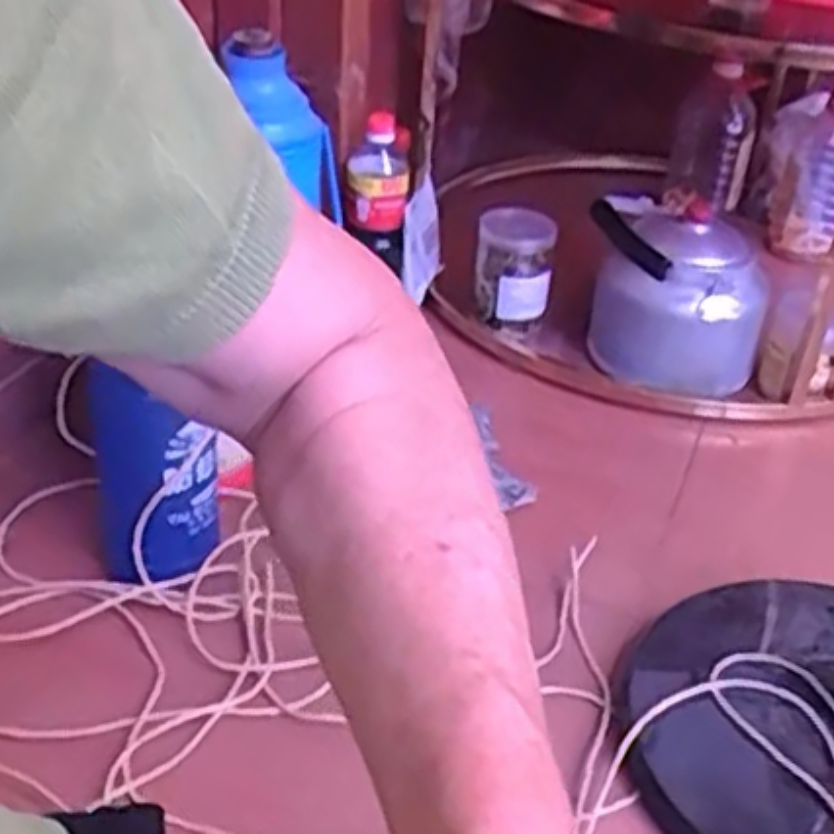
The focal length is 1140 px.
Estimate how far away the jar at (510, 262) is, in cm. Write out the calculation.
Edge pixels: (522, 206), (505, 329)
Real size: about 15.3 cm
Size in pixels = sqrt((522 - 505)^2 + (329 - 206)^2) = 124 px
Depth = focal length * real size / size in pixels = 1140 * 15.3 / 124 = 140.7 cm
